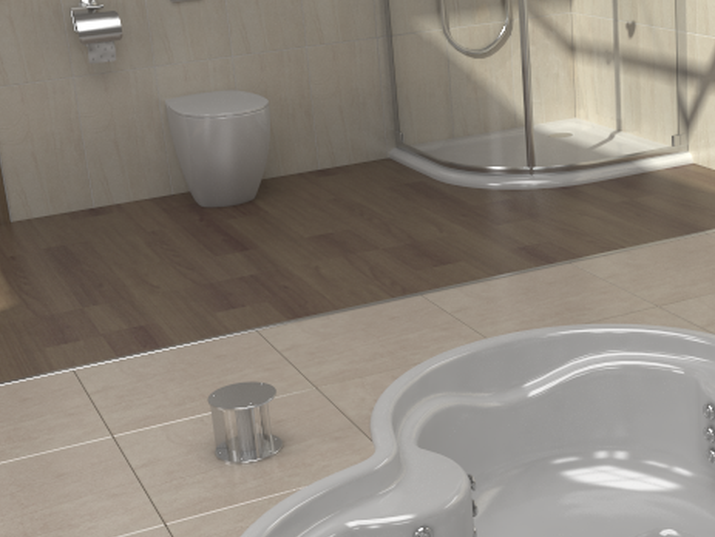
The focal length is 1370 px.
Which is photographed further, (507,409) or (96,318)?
(96,318)

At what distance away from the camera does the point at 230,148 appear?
4.97m

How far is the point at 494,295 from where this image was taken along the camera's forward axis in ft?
12.9

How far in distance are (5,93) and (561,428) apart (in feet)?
8.52

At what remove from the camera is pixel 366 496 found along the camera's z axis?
2894 mm

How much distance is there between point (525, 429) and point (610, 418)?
23 cm

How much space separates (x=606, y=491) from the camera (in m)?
3.53

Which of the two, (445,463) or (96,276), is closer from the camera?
(445,463)

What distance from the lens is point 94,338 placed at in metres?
3.90

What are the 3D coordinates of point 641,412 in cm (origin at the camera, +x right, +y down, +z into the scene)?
(74, 38, 352)

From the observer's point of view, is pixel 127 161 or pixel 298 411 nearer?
pixel 298 411

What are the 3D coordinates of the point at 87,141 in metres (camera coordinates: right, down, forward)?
(-1.01, -0.48, 5.27)

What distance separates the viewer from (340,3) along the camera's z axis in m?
5.49

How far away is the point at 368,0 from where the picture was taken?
5.53m

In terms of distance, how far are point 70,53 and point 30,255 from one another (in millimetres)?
842

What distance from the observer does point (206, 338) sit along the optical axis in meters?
3.81

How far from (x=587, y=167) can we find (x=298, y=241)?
1.17 meters

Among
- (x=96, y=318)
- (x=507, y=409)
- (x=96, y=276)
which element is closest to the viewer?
(x=507, y=409)

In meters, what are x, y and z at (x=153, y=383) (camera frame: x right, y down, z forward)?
(-0.51, 0.29, 3.53)

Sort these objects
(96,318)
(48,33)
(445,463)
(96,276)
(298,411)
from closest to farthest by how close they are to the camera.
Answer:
(445,463) → (298,411) → (96,318) → (96,276) → (48,33)

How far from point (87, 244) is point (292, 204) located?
30.1 inches

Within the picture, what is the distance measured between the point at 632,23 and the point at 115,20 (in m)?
1.88

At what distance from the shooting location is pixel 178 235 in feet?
15.9
